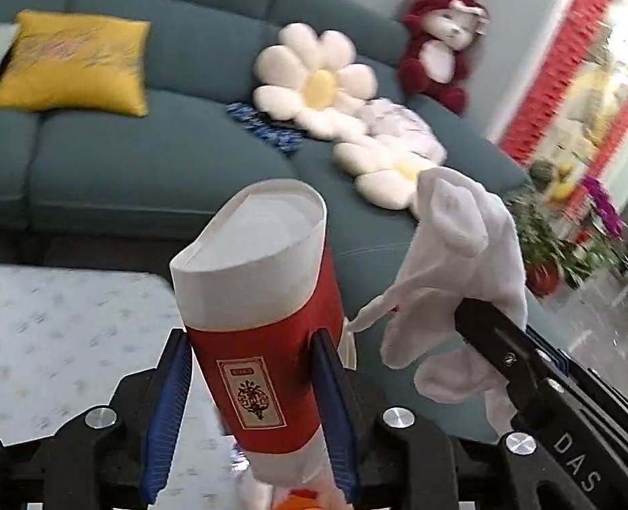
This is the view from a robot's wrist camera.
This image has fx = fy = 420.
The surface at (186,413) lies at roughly 45.9 centimeters from the camera.
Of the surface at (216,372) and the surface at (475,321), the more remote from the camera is the surface at (475,321).
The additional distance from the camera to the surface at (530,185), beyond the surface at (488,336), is 139.1 centimeters.
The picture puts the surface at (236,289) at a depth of 10.7 centimeters.
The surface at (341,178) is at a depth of 119.5 centimeters.
